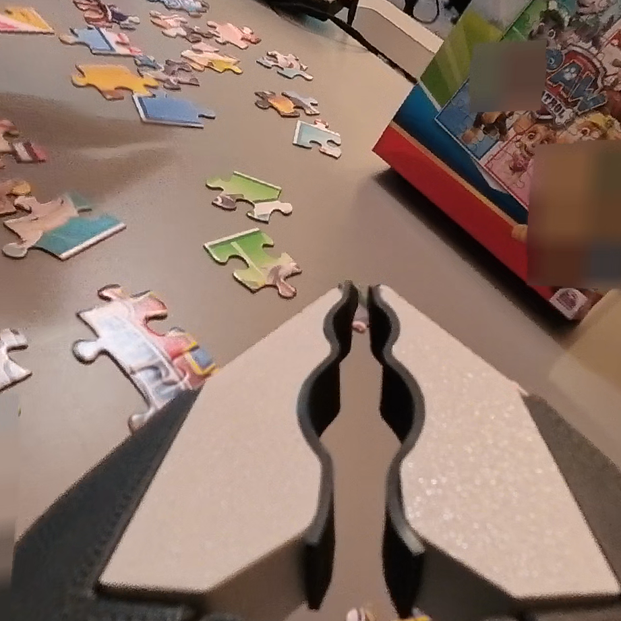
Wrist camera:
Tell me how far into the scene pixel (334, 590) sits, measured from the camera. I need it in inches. Its depth is about 6.9 in.
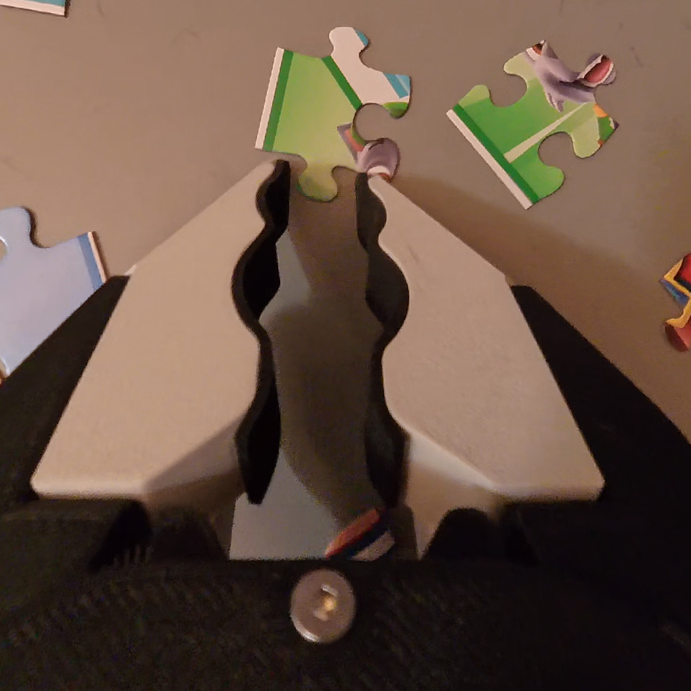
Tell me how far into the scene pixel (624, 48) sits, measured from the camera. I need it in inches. Its depth is about 6.0 in.
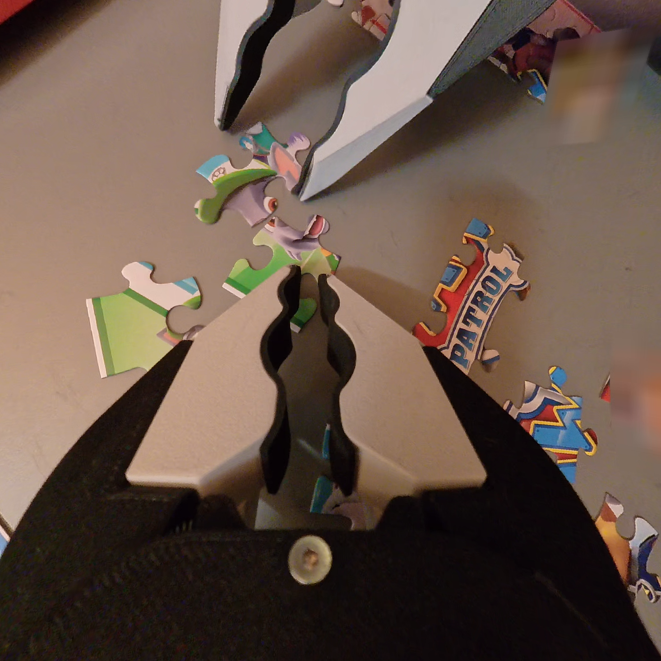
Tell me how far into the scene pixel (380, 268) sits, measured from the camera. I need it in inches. Its depth is about 6.5 in.
